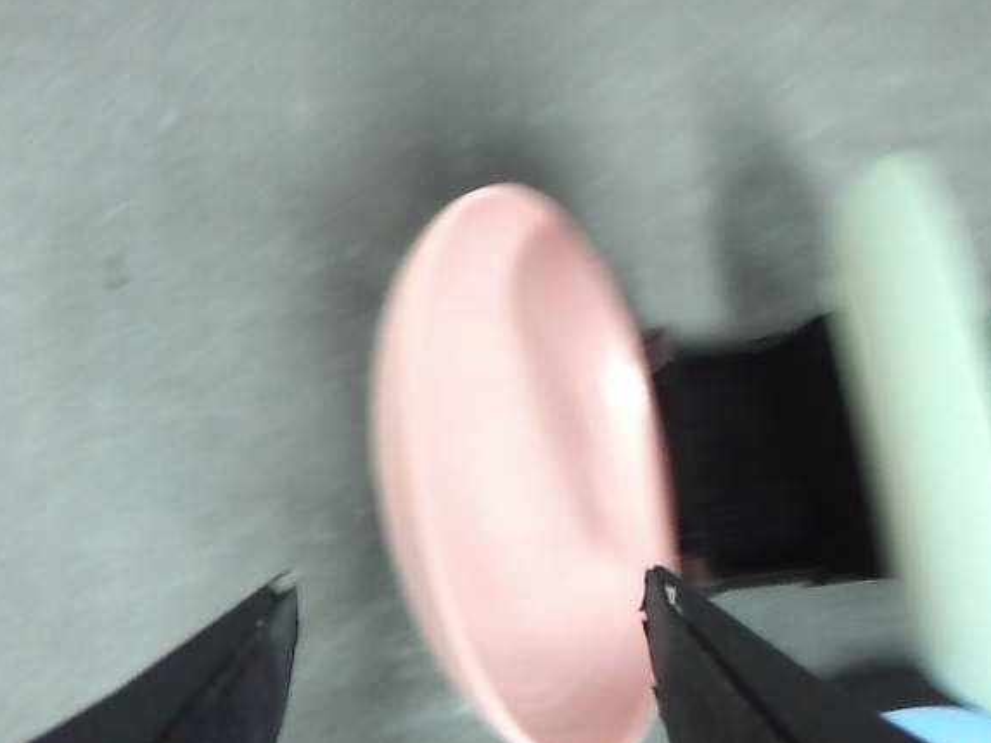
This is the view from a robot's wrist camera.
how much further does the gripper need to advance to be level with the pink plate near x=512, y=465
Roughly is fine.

About 168 mm, forward only.

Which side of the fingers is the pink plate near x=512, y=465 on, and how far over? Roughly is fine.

About 13 mm right, I think.

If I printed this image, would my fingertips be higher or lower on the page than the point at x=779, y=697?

The fingertips are higher in the image.

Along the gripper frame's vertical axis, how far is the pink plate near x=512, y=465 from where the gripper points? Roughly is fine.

The gripper should go 55 mm down.

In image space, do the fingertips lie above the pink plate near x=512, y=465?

No.

